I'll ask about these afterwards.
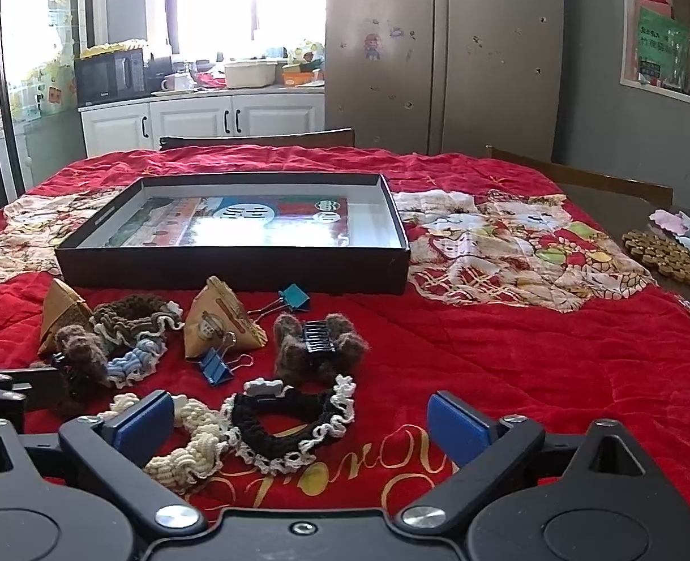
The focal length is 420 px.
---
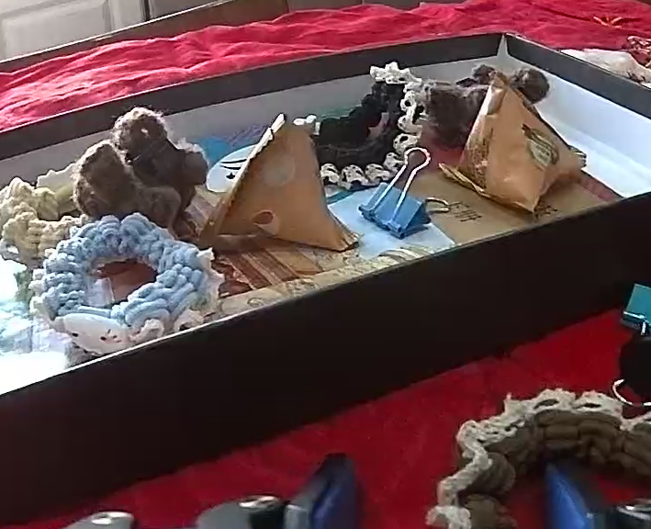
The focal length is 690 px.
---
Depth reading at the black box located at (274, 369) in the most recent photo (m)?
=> 0.17 m
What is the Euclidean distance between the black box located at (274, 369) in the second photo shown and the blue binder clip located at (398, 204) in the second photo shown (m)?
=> 0.11 m
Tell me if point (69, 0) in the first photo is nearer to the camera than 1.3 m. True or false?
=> false
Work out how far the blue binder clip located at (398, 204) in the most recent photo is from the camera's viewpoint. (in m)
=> 0.27 m
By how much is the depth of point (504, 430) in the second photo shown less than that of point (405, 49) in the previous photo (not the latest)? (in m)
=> 1.20 m
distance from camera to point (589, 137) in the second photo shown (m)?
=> 0.33 m
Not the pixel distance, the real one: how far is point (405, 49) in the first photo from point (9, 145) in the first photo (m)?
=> 1.81 m
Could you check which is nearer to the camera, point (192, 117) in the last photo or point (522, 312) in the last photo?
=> point (522, 312) in the last photo
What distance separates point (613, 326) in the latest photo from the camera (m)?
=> 0.21 m
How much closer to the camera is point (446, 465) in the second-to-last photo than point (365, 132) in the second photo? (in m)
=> 0.13 m
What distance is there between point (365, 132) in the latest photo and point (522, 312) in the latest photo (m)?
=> 0.16 m
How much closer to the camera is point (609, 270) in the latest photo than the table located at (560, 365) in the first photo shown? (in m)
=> 0.07 m
